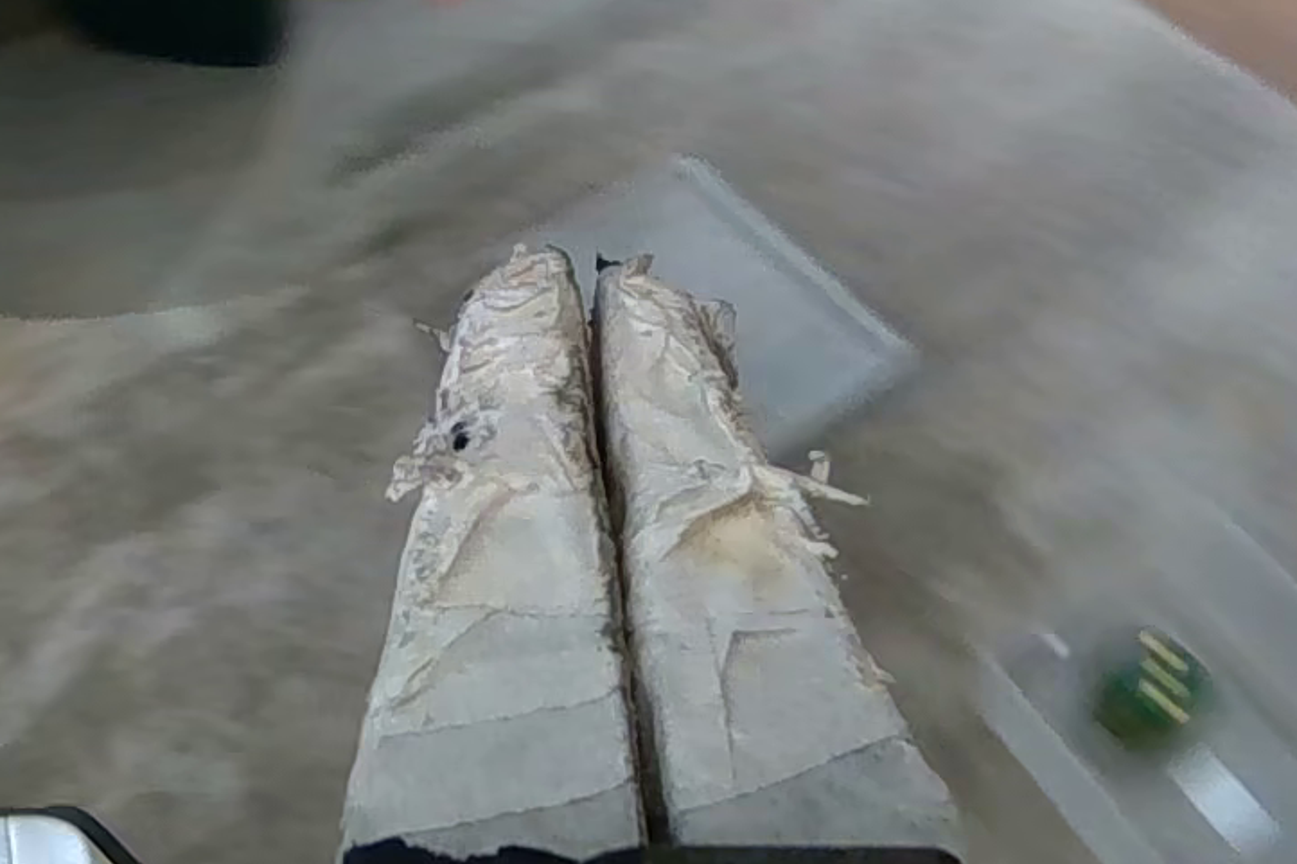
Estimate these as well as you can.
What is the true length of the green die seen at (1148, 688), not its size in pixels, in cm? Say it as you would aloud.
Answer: seven centimetres
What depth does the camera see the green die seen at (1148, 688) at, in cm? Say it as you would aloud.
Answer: sixty-four centimetres
